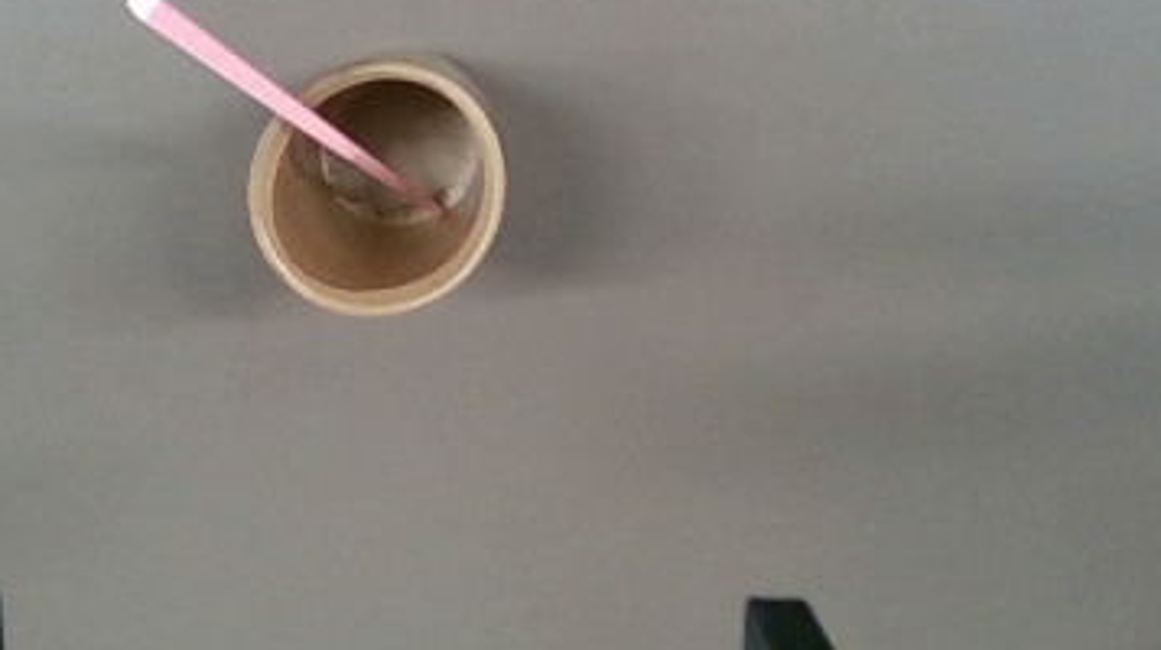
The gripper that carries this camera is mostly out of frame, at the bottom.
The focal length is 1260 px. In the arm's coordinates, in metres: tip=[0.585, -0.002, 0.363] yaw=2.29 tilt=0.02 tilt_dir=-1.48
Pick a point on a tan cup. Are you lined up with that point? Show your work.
Tan cup: at (369, 255)
Where the gripper would land: (440, 274)
Error right in the image ≈ -0.028 m
Error up in the image ≈ -0.005 m
Image right, in the arm's axes = (cos(yaw), sin(yaw)) = (cos(2.29), sin(2.29)) = (-0.659, 0.752)
Image up, in the arm's axes = (-sin(yaw), cos(yaw)) = (-0.752, -0.659)
Move = error right × image right + error up × image up = -0.028 × (-0.659, 0.752) + (-0.005) × (-0.752, -0.659) = (0.022, -0.018) m
New position = tip + move = (0.585, -0.002) + (0.022, -0.018) = (0.607, -0.020) m
Distance to move = √(0.022² + (-0.018)²) = 0.028 m
Lined up (within 0.02 m)? 0.028 ≥ 0.02, so no
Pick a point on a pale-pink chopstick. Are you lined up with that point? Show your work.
Pale-pink chopstick: at (304, 112)
Where the gripper would land: (440, 274)
Error right in the image ≈ -0.042 m
Error up in the image ≈ 0.053 m
Image right, in the arm's axes = (cos(yaw), sin(yaw)) = (cos(2.29), sin(2.29)) = (-0.659, 0.752)
Image up, in the arm's axes = (-sin(yaw), cos(yaw)) = (-0.752, -0.659)
Move = error right × image right + error up × image up = -0.042 × (-0.659, 0.752) + 0.053 × (-0.752, -0.659) = (-0.012, -0.067) m
New position = tip + move = (0.585, -0.002) + (-0.012, -0.067) = (0.573, -0.069) m
Distance to move = √((-0.012)² + (-0.067)²) = 0.068 m
Lined up (within 0.02 m)? 0.068 ≥ 0.02, so no
